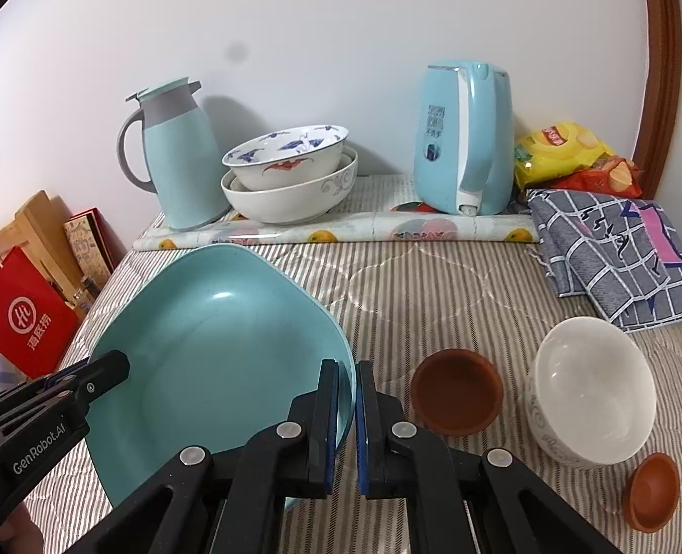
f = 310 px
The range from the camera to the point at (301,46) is 381 millimeters.
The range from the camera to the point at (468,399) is 210 millimeters.
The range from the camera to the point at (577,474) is 152 millimeters.
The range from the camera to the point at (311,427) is 76 millimeters.
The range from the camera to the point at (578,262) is 248 millimeters.
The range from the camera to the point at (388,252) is 363 millimeters.
